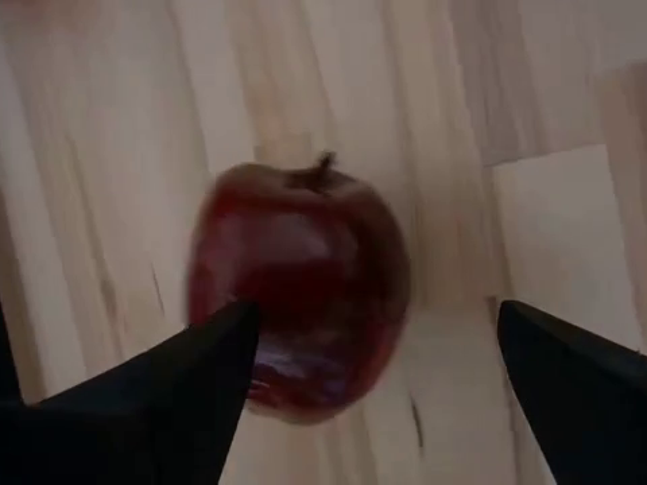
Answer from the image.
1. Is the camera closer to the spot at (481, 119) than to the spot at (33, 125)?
yes
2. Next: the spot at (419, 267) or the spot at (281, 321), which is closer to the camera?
the spot at (281, 321)
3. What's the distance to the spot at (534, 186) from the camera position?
16.6 cm
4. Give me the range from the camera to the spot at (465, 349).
17.6 cm
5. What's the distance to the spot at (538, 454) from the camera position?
17.1 cm
